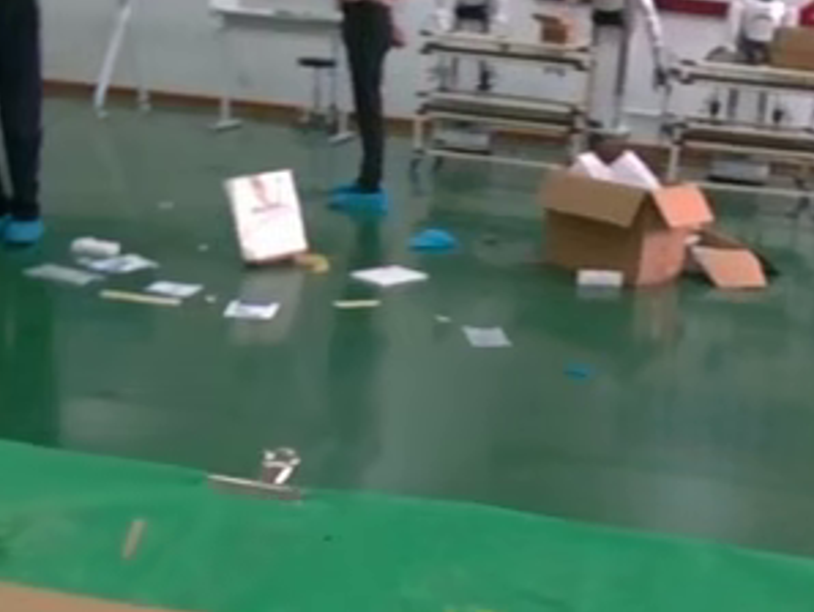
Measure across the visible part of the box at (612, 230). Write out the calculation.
True size ≈ 60.2 cm
Edges: (544, 223), (687, 238)
Size in the image = √((687 − 544)² + (238 − 223)²) = 144 px
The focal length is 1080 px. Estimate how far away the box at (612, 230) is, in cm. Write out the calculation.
Distance = focal length × true size ÷ size in the image = 1080 × 60.2 ÷ 144 = 451.5 cm
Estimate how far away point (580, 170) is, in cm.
435.0
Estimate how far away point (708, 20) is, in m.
5.76
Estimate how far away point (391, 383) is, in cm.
325.8
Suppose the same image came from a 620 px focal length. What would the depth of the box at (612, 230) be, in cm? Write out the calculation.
Distance = focal length × true size ÷ size in the image = 620 × 60.2 ÷ 144 = 259.2 cm
